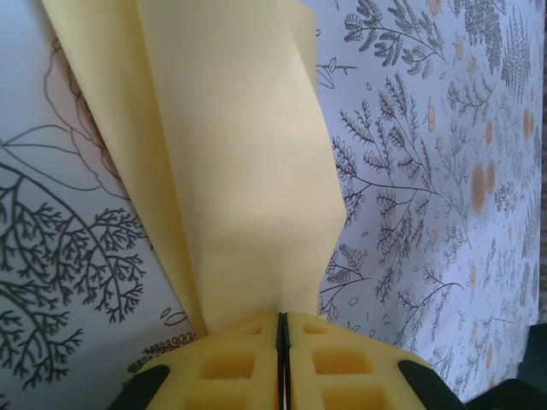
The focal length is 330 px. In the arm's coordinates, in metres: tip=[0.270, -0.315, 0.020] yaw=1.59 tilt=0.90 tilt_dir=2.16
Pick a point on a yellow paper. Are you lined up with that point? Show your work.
Yellow paper: pixel (249, 149)
Where the gripper would land if it went straight down: (265, 321)
Error right in the picture ≈ -0.012 m
Error up in the picture ≈ 0.048 m
Picture right, in the arm's axes = (cos(yaw), sin(yaw)) = (cos(1.59), sin(1.59)) = (-0.019, 1.000)
Picture up, in the arm's axes = (-sin(yaw), cos(yaw)) = (-1.000, -0.019)
Move = error right × picture right + error up × picture up = -0.012 × (-0.019, 1.000) + 0.048 × (-1.000, -0.019) = (-0.048, -0.013) m
Goal = tip + move = (0.270, -0.315) + (-0.048, -0.013) = (0.222, -0.328) m
Length of the move = √((-0.048)² + (-0.013)²) = 0.050 m
Lined up (within 0.02 m)? 0.050 ≥ 0.02, so no
